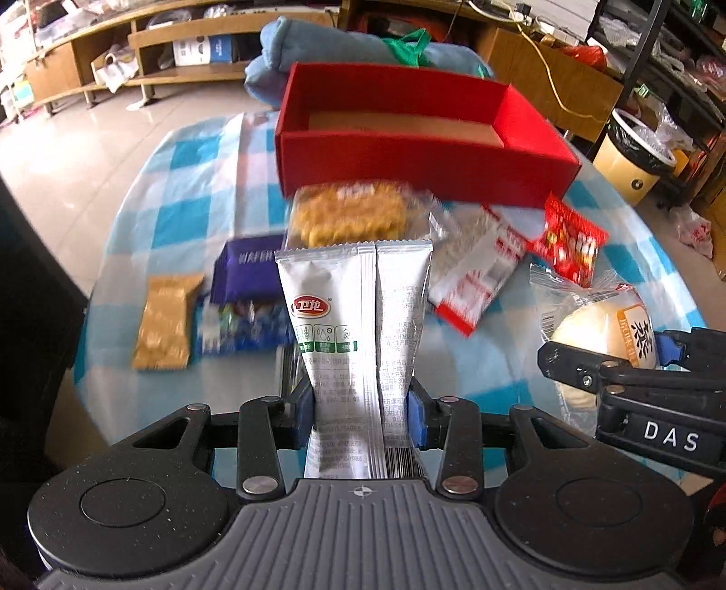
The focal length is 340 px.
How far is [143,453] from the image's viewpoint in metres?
0.062

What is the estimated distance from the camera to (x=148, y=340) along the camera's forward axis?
0.662 ft

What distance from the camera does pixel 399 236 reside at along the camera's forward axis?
0.211 metres

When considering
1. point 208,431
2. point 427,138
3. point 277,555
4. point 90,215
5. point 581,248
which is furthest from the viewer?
point 90,215

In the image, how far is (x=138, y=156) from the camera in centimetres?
70.0

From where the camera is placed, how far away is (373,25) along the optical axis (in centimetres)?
70.4

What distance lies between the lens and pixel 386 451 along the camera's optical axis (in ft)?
0.427

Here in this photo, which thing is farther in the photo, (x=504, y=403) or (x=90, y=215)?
(x=90, y=215)

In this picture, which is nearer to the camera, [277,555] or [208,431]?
[277,555]

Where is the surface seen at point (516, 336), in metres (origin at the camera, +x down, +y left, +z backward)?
(0.023, -0.114, -0.235)

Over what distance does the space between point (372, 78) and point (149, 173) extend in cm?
27.3

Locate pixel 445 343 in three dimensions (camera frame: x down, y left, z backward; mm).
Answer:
(25, -57, -229)

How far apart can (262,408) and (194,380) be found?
0.446 ft

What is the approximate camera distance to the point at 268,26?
340 millimetres

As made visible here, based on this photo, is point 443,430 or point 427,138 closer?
point 443,430

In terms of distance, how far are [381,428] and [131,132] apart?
113.3 cm

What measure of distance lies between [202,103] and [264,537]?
3.822 feet

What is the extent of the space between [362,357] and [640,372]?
0.109 m

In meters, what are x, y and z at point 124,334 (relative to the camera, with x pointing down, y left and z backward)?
(0.021, 0.178, -0.208)

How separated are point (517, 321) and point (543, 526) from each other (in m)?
0.216

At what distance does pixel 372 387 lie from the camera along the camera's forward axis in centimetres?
13.4

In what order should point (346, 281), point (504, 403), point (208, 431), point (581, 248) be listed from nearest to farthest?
point (208, 431) → point (346, 281) → point (504, 403) → point (581, 248)

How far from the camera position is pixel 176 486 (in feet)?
0.178
